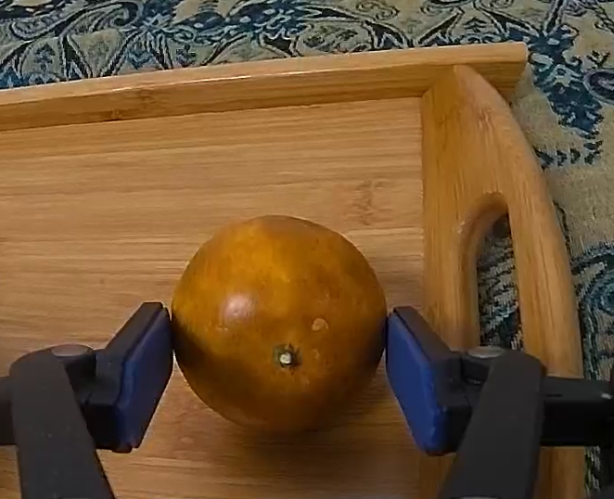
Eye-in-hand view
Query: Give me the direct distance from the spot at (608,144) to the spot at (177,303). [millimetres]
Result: 182 mm
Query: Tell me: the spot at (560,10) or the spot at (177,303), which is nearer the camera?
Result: the spot at (177,303)
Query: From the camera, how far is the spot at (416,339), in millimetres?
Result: 122 mm
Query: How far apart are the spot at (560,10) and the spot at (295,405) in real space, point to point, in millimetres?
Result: 269 mm
